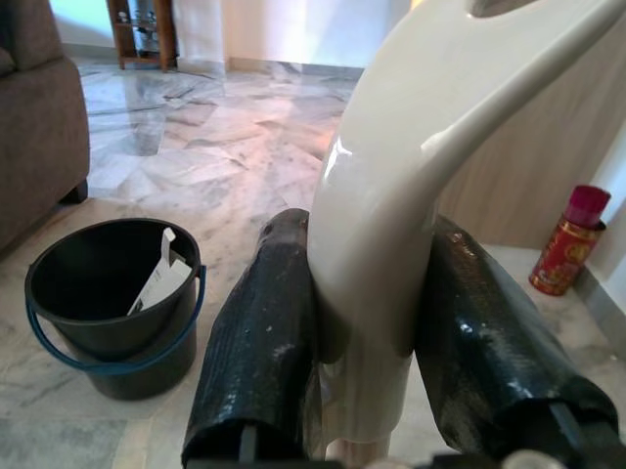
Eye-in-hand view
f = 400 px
Depth-wise, the spot at (602, 263) or the spot at (4, 92): which comes first?
the spot at (4, 92)
How much distance lies between the spot at (123, 429) and the spot at (602, 263), point to point in inches?
47.9 inches
distance the spot at (576, 259) and the spot at (4, 92)
Answer in inches.
56.1 inches
If I drew a straight line from the spot at (56, 404) to the spot at (409, 267), how long would it be in inches?
38.4 inches
Which has more distance from the camera: the spot at (56, 404) or the spot at (570, 427)?
the spot at (56, 404)
What's the range from the camera to the spot at (576, 259) in inches?
39.9 inches
